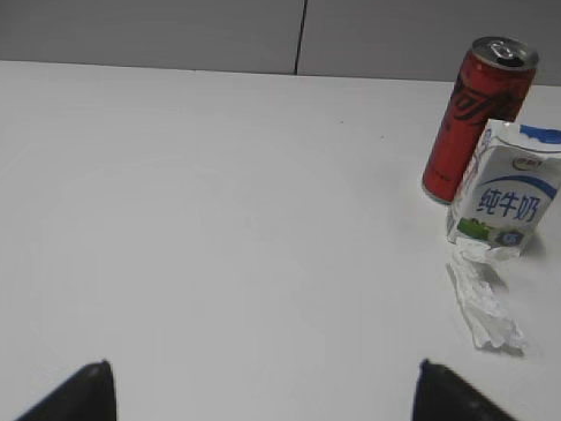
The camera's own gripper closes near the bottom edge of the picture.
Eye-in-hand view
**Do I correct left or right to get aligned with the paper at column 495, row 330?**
Right.

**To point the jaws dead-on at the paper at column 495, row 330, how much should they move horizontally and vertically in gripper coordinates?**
7.0 inches right, 5.2 inches down.

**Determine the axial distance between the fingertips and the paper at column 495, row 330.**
10.8 inches.

